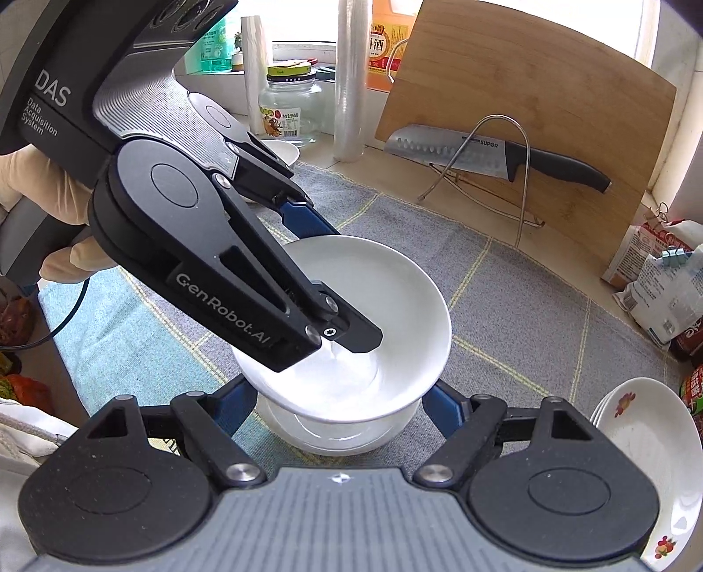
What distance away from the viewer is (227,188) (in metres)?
0.109

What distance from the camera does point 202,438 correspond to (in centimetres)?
6.6

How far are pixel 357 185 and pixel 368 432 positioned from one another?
354 millimetres

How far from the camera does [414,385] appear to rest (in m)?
0.128

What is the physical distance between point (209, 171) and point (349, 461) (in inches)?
7.59

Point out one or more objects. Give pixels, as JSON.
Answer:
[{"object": "glass jar", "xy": [288, 106]}]

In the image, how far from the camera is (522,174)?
31.1 centimetres

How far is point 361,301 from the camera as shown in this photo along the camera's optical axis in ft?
0.573

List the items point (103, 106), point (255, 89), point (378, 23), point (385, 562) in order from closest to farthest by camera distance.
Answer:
point (385, 562) → point (103, 106) → point (378, 23) → point (255, 89)

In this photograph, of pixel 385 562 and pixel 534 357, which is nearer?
pixel 385 562

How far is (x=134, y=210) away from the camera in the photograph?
6.6cm

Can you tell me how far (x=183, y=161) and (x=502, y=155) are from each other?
0.346m

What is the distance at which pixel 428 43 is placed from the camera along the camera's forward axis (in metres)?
0.323

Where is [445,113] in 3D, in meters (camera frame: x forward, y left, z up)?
(0.348, -0.132, 0.235)

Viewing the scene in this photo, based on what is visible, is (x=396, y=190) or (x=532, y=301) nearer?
(x=532, y=301)

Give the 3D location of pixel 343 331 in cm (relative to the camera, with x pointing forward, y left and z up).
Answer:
(13.2, -0.1, -1.2)

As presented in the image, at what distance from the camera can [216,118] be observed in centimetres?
14.0

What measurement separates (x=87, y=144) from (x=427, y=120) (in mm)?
401
